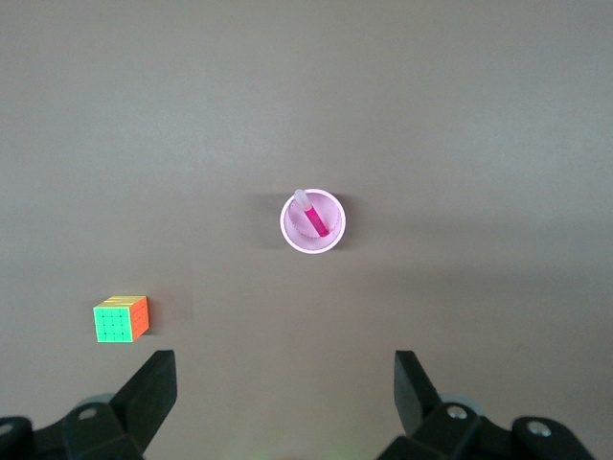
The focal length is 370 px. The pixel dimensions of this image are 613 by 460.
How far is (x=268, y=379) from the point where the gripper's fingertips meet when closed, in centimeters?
53.7

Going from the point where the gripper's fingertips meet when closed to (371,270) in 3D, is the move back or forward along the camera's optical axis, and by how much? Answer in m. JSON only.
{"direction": "forward", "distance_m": 0.456}

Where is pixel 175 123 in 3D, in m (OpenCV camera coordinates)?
(-0.214, -0.178, 0.594)

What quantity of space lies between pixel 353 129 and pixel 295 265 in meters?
0.240

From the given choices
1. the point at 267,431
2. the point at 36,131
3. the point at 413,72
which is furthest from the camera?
the point at 267,431

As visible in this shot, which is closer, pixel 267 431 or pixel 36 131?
pixel 36 131

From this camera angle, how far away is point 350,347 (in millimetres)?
644

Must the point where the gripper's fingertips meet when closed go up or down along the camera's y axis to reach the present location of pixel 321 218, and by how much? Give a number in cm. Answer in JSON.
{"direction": "up", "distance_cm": 8.5}

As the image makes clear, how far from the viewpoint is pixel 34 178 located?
24.36 inches

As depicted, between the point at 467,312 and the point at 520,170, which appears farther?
the point at 467,312

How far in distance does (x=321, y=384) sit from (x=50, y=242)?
53.3 cm

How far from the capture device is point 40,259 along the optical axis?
2.105 ft

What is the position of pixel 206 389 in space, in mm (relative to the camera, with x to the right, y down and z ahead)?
(-186, 282, 670)

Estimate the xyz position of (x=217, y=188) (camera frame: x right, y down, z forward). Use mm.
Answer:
(-150, -75, 609)

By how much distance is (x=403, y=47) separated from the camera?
561mm

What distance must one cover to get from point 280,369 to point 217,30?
568mm

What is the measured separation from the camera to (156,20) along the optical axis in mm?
570

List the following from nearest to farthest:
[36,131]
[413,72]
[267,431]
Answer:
[413,72]
[36,131]
[267,431]

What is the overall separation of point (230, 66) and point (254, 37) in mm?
57

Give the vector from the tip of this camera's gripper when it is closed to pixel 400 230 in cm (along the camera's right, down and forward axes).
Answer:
(16.0, -6.8, 44.3)

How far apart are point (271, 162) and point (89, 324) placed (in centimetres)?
43.5

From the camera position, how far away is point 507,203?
23.41 inches

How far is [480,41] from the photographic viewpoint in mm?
556

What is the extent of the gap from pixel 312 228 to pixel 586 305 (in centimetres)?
47.6

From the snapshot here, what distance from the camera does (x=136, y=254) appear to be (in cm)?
63.3

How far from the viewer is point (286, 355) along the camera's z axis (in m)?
0.651

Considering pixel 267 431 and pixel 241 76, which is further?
pixel 267 431
